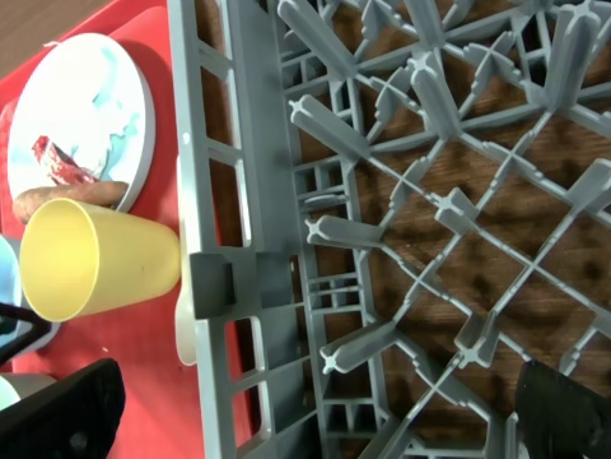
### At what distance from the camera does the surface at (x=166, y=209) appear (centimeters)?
Approx. 33.0 cm

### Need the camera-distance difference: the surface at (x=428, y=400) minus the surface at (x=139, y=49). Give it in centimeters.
Approx. -13.1 cm

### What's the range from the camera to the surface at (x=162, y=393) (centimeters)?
Approx. 31.8 cm

